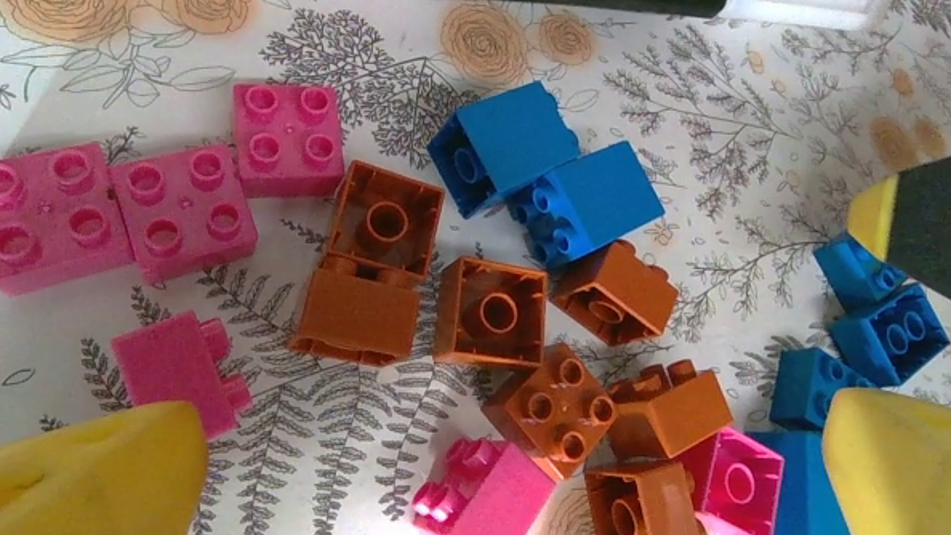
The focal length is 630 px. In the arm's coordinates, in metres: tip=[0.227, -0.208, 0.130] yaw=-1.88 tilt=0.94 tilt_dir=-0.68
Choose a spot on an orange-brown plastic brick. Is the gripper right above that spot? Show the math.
Orange-brown plastic brick: at (554, 410)
Spot straight below the gripper: (347, 447)
Error right in the image ≈ 0.060 m
Error up in the image ≈ 0.010 m
Image right, in the arm's axes = (cos(yaw), sin(yaw)) = (cos(-1.88), sin(-1.88)) = (-0.304, -0.953)
Image up, in the arm's axes = (-sin(yaw), cos(yaw)) = (0.953, -0.304)
Move = error right × image right + error up × image up = 0.060 × (-0.304, -0.953) + 0.010 × (0.953, -0.304) = (-0.009, -0.060) m
Target = tip + move = (0.227, -0.208) + (-0.009, -0.060) = (0.218, -0.268) m
Length of the move = √((-0.009)² + (-0.060)²) = 0.061 m
Lined up (within 0.02 m)? 0.061 ≥ 0.02, so no
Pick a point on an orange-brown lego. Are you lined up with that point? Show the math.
Orange-brown lego: at (621, 298)
Spot straight below the gripper: (347, 447)
Error right in the image ≈ 0.082 m
Error up in the image ≈ 0.046 m
Image right, in the arm's axes = (cos(yaw), sin(yaw)) = (cos(-1.88), sin(-1.88)) = (-0.304, -0.953)
Image up, in the arm's axes = (-sin(yaw), cos(yaw)) = (0.953, -0.304)
Move = error right × image right + error up × image up = 0.082 × (-0.304, -0.953) + 0.046 × (0.953, -0.304) = (0.019, -0.092) m
Target = tip + move = (0.227, -0.208) + (0.019, -0.092) = (0.246, -0.300) m
Length of the move = √(0.019² + (-0.092)²) = 0.094 m
Lined up (within 0.02 m)? 0.094 ≥ 0.02, so no
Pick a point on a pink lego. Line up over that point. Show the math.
Pink lego: at (481, 511)
Spot straight below the gripper: (347, 447)
Error right in the image ≈ 0.032 m
Error up in the image ≈ -0.017 m
Image right, in the arm's axes = (cos(yaw), sin(yaw)) = (cos(-1.88), sin(-1.88)) = (-0.304, -0.953)
Image up, in the arm's axes = (-sin(yaw), cos(yaw)) = (0.953, -0.304)
Move = error right × image right + error up × image up = 0.032 × (-0.304, -0.953) + (-0.017) × (0.953, -0.304) = (-0.026, -0.025) m
Target = tip + move = (0.227, -0.208) + (-0.026, -0.025) = (0.201, -0.233) m
Length of the move = √((-0.026)² + (-0.025)²) = 0.036 m
Lined up before moving (within 0.02 m)? 0.036 ≥ 0.02, so no
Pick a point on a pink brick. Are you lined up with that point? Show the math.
Pink brick: at (53, 221)
Spot straight below the gripper: (347, 447)
Error right in the image ≈ -0.084 m
Error up in the image ≈ 0.053 m
Image right, in the arm's axes = (cos(yaw), sin(yaw)) = (cos(-1.88), sin(-1.88)) = (-0.304, -0.953)
Image up, in the arm's axes = (-sin(yaw), cos(yaw)) = (0.953, -0.304)
Move = error right × image right + error up × image up = -0.084 × (-0.304, -0.953) + 0.053 × (0.953, -0.304) = (0.076, 0.064) m
Target = tip + move = (0.227, -0.208) + (0.076, 0.064) = (0.303, -0.144) m
Length of the move = √(0.076² + 0.064²) = 0.099 m
Lined up (within 0.02 m)? 0.099 ≥ 0.02, so no
